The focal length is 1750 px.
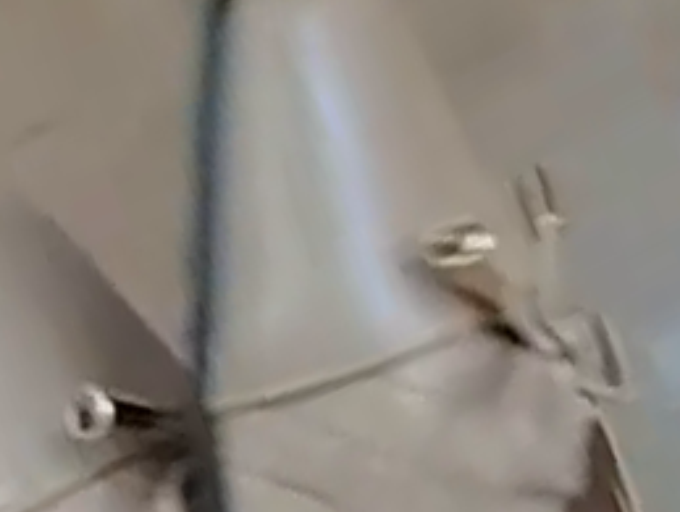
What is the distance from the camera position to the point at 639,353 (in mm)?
454

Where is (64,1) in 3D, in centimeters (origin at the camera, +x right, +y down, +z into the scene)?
(-7.8, -7.2, 49.2)

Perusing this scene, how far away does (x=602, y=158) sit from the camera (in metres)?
0.47

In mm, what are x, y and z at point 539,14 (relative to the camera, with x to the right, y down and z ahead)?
(55, -67, 489)

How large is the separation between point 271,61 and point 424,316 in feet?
0.13

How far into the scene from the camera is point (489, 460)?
226 millimetres

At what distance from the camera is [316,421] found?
0.23 meters

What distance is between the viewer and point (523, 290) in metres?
0.26

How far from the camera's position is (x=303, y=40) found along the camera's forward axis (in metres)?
0.24

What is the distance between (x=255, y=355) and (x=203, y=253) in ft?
0.05

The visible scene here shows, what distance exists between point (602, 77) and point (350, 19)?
0.814 ft

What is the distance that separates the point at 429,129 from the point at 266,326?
0.05 meters

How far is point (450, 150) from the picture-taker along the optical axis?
0.26 metres

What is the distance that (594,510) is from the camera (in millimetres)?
296

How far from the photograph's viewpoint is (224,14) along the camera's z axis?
9.25 inches

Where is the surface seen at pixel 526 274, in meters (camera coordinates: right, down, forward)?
(0.028, 0.003, 0.263)
